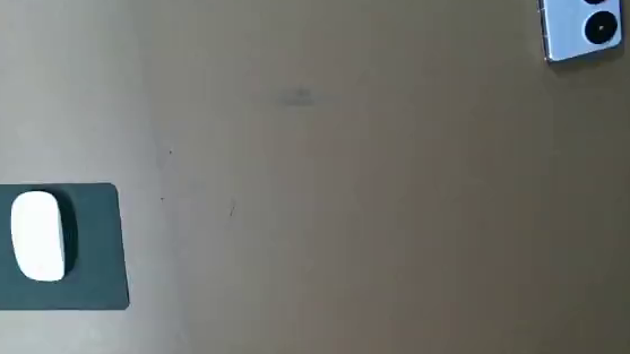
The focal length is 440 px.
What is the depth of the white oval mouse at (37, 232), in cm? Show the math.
Physical size ≈ 11.1 cm
Edge pixels: (37, 191), (37, 279)
Apparent size = 279 − 191 = 88 px
Distance from the camera = focal length × physical size ÷ apparent size = 440 × 11.1 ÷ 88 = 55.5 cm
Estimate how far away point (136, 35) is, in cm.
49.1
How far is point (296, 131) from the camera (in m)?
0.507
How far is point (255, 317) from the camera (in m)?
0.559
